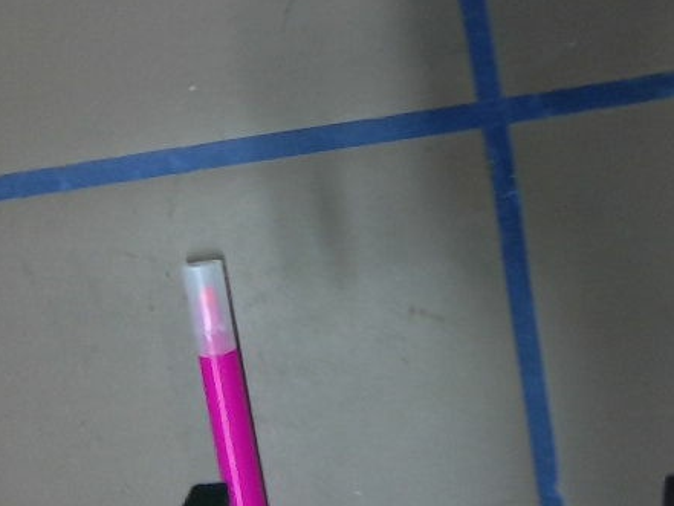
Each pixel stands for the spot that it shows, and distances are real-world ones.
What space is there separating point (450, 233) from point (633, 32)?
0.344 feet

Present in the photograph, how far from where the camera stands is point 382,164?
28.0cm

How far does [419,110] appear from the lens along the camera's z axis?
27.6 cm

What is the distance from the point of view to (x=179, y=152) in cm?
28.5

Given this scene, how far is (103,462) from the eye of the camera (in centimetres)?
31.0

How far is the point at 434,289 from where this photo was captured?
288 millimetres

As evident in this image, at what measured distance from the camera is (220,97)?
0.920 ft

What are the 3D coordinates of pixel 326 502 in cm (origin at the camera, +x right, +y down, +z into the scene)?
(-0.4, 10.7, 30.8)

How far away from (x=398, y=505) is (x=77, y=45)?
9.01 inches

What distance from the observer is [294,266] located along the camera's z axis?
0.953 ft

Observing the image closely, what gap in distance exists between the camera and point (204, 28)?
276mm

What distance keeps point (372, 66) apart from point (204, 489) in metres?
0.18

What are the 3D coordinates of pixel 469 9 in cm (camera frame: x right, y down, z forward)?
(5.1, -9.3, 26.8)

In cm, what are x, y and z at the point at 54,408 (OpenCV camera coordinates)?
(-11.8, 6.5, 30.7)

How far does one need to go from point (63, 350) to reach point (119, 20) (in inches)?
5.33

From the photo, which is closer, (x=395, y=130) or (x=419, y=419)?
(x=395, y=130)

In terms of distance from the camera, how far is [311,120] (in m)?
0.28

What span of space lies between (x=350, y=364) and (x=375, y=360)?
10 mm

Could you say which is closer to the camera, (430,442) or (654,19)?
(654,19)

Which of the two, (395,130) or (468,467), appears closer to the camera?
(395,130)

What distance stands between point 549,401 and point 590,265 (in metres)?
0.06
